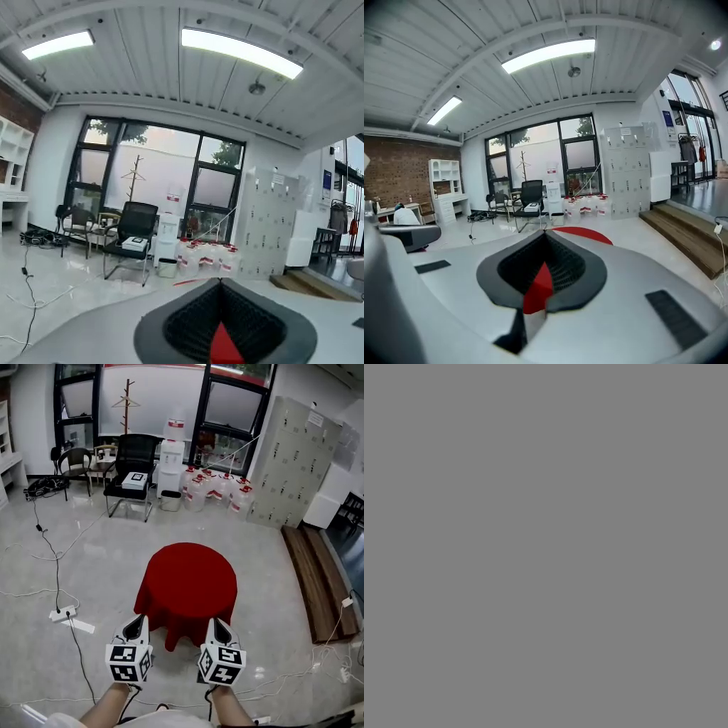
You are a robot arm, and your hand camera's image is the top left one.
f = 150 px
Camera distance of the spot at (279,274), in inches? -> 71.0 inches
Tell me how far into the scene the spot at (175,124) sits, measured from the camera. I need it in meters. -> 3.007 meters
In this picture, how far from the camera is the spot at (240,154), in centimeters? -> 292.6 centimeters
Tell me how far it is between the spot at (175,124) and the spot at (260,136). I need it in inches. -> 66.0 inches
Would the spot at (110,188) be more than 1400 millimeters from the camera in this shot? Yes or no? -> yes
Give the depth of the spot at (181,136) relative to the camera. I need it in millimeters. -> 3017 millimeters
